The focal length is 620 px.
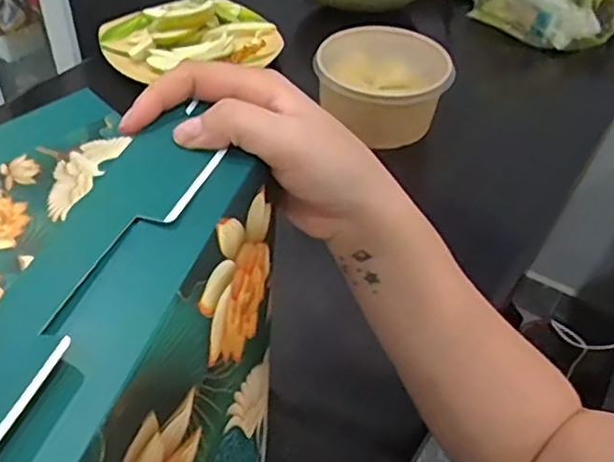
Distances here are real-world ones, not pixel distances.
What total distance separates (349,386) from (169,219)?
272 millimetres

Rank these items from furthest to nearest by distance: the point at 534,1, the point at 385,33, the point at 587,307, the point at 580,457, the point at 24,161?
the point at 587,307 → the point at 534,1 → the point at 385,33 → the point at 24,161 → the point at 580,457

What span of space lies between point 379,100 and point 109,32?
1.334 feet

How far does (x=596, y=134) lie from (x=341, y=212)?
111.2 centimetres

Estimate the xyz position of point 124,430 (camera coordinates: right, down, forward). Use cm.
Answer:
(-5.9, 6.5, 19.8)

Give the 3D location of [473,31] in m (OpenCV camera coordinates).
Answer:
(0.244, -0.294, 0.927)

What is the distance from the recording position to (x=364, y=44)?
27.16 inches

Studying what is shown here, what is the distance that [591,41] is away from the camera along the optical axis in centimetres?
89.1

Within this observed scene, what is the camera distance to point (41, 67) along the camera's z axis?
1387mm

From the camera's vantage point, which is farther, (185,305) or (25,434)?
(185,305)

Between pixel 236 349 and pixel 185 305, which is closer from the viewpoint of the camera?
pixel 185 305

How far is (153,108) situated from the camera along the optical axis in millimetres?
287

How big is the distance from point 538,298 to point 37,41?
1273 mm

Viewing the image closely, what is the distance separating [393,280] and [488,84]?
28.49 inches

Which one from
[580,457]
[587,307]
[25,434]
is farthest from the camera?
[587,307]

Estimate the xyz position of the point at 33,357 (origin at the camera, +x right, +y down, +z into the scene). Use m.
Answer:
(-0.086, 0.040, 0.189)

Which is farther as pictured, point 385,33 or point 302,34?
point 302,34

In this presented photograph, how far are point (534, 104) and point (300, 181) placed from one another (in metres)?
0.889

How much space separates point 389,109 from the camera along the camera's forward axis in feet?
2.125

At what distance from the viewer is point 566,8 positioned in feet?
2.745

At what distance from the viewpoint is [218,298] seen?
255mm

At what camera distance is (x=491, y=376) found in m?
0.358

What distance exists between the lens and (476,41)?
93.1 cm
